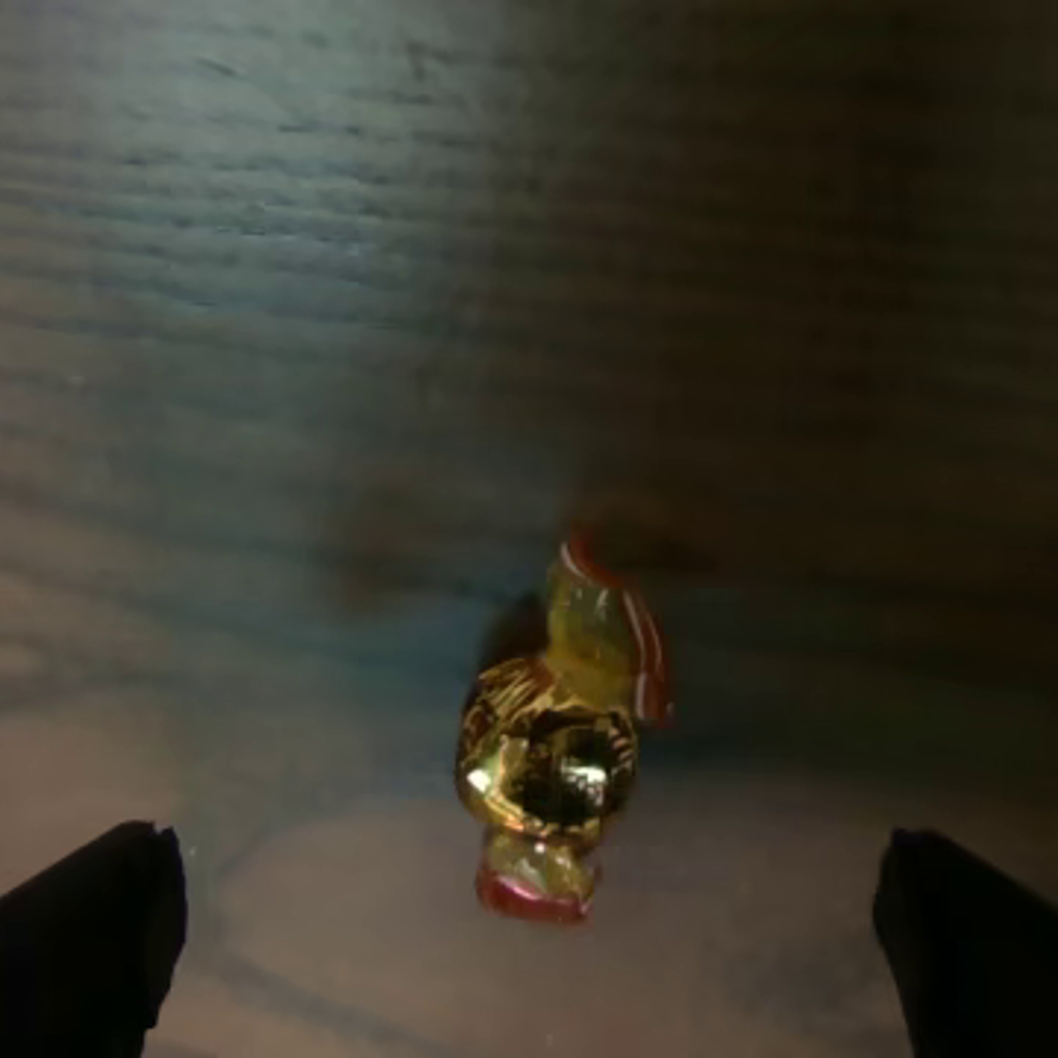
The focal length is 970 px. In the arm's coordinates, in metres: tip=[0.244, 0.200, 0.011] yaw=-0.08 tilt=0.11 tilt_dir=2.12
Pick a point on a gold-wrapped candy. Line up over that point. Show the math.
Gold-wrapped candy: at (548, 739)
Spot straight below the gripper: (554, 751)
Error right in the picture ≈ 0.000 m
Error up in the picture ≈ 0.001 m
Picture right, in the arm's axes = (cos(yaw), sin(yaw)) = (cos(-0.08), sin(-0.08)) = (0.997, -0.080)
Picture up, in the arm's axes = (-sin(yaw), cos(yaw)) = (0.080, 0.997)
Move = error right × picture right + error up × picture up = 0.000 × (0.997, -0.080) + 0.001 × (0.080, 0.997) = (0.000, 0.001) m
Target = tip + move = (0.244, 0.200) + (0.000, 0.001) = (0.244, 0.201) m
Distance to move = √(0.000² + 0.001²) = 0.001 m
Lined up before the move (within 0.02 m)? 0.001 < 0.02, so yes
